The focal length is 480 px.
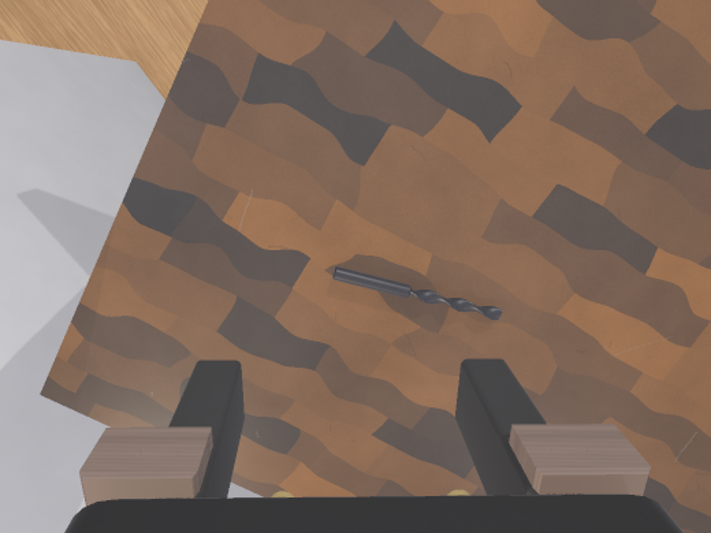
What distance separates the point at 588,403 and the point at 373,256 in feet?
0.444

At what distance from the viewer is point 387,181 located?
210mm

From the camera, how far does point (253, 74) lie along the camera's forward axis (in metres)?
0.193

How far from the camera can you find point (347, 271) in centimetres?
21.9

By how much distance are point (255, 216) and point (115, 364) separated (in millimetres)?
108

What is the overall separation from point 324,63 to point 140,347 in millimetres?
162

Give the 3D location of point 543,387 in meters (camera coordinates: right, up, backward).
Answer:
(0.094, -0.060, -0.248)

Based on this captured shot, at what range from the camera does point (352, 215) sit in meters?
0.215

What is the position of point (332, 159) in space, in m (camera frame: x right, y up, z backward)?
(-0.010, 0.047, -0.206)

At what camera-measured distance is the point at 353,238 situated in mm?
218

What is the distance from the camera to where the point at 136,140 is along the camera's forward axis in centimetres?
74.2

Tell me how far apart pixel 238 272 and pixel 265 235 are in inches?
0.90

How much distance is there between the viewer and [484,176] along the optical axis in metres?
0.211

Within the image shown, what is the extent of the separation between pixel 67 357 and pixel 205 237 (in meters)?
0.100

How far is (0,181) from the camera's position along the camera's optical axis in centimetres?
43.3

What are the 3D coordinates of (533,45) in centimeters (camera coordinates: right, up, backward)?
(7.1, 8.9, -19.3)

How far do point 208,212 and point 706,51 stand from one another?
216mm

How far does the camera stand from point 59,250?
454 millimetres
